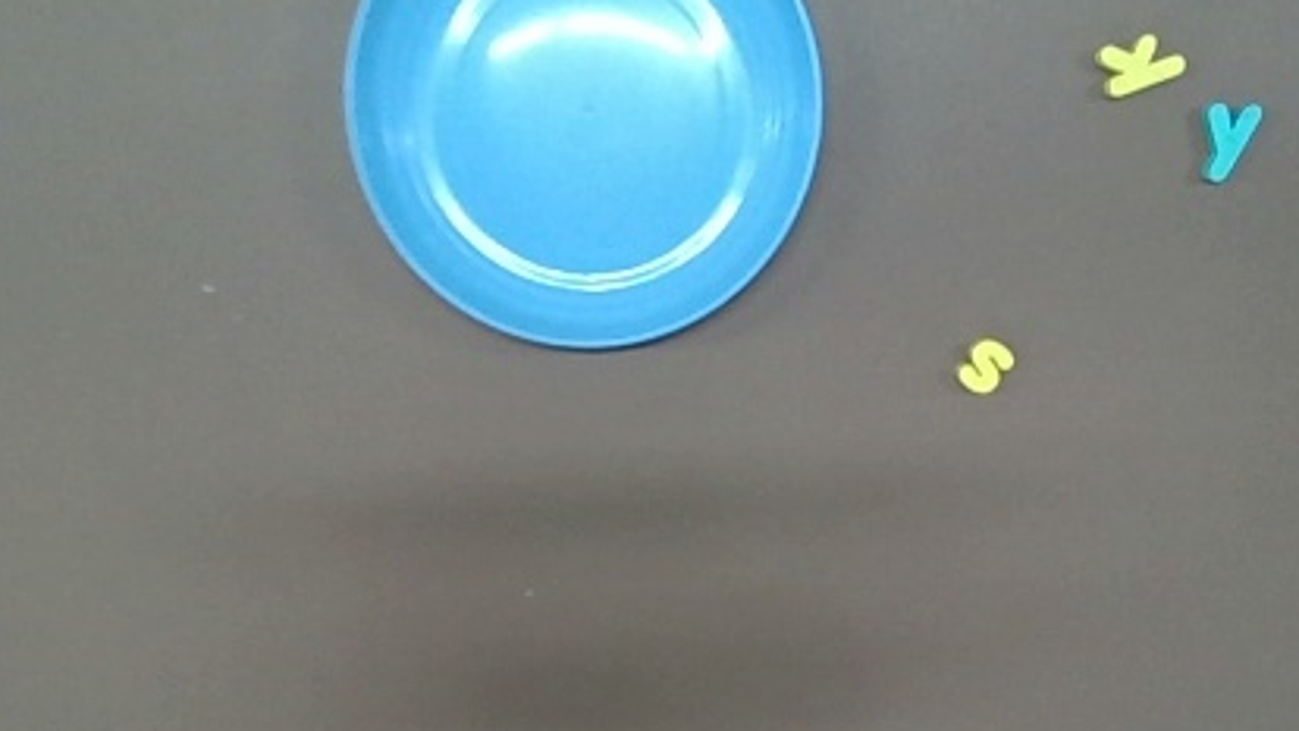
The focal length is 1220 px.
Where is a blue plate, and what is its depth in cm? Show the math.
Position in the image: (585, 111)
Endpoints: (346, 98), (820, 98)
Apparent size = 820 - 346 = 474 px
Physical size ~ 19.7 cm
Distance from the camera = focal length * physical size / apparent size = 1220 * 19.7 / 474 = 50.7 cm
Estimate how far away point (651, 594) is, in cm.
58.8
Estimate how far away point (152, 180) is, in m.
0.531
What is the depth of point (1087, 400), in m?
0.564
